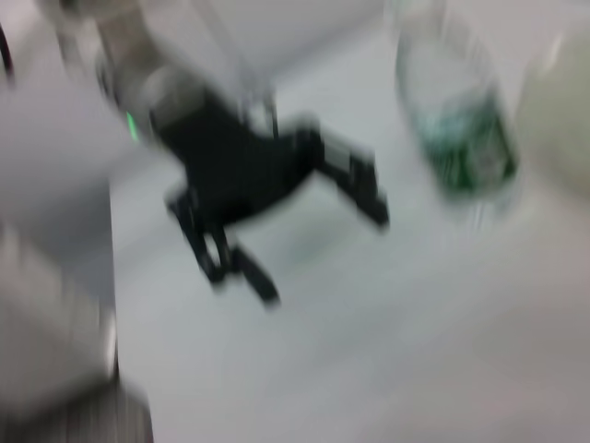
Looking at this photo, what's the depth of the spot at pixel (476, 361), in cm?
31.3 cm
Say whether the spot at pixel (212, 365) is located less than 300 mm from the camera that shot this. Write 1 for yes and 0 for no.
0
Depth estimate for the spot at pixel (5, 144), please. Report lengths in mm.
750 mm
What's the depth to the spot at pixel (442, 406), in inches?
11.9 in
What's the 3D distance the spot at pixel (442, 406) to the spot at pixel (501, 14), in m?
0.429 m
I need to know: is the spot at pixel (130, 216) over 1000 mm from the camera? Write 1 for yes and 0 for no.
0
